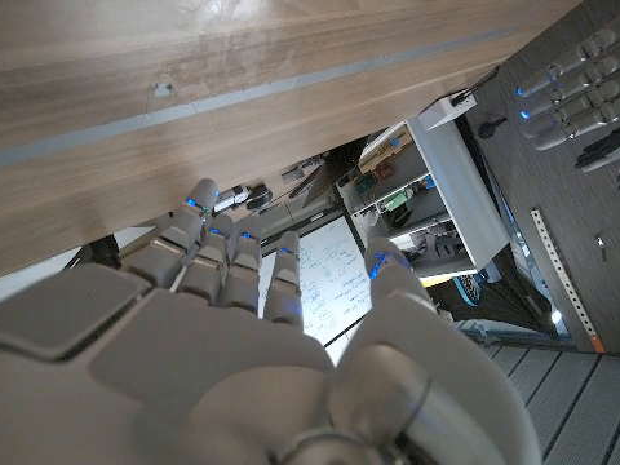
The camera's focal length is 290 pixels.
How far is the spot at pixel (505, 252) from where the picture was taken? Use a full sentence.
Measured from the camera, the spot at pixel (505, 252) is 1.850 m away.
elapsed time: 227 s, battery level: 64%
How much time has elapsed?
227 s
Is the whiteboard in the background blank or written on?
written on
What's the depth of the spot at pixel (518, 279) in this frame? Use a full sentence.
Looking through the camera, the spot at pixel (518, 279) is about 1.834 m away.
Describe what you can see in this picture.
A grey robotic hand with blue-lit fingertips reaches out near a wood-grain surface, with a whiteboard, a cluttered shelf and another robotic hand in view beyond it.
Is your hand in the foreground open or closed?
open
